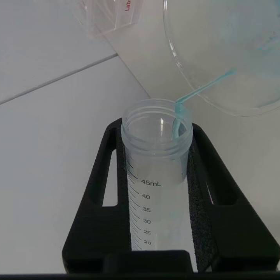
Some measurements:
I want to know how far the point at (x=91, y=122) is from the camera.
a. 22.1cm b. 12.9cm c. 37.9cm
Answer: c.
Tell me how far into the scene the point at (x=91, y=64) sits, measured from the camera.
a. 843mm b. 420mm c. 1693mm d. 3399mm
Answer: b.
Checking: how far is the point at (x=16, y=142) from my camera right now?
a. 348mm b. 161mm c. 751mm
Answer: a.
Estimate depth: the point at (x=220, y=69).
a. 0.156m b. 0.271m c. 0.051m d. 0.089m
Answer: b.
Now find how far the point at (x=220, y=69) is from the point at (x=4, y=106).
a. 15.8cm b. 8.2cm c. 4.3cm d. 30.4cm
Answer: d.
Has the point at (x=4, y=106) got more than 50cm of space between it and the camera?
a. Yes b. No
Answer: b.
